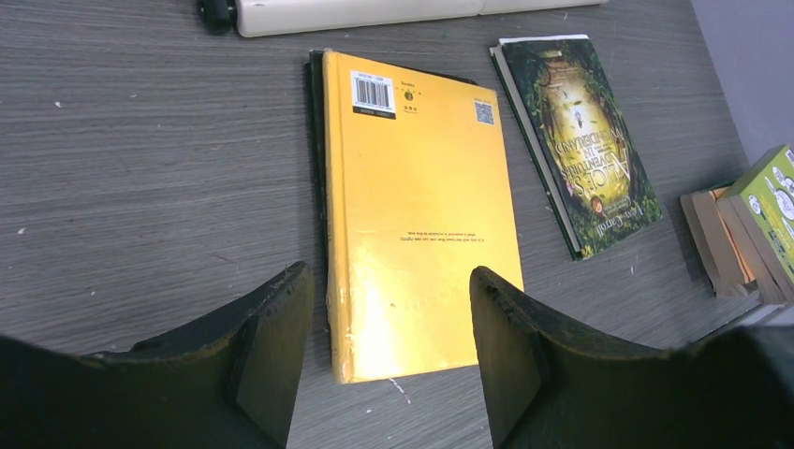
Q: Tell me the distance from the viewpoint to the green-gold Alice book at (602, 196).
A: 40 centimetres
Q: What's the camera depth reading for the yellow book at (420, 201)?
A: 28 centimetres
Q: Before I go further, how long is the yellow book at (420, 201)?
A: 21 centimetres
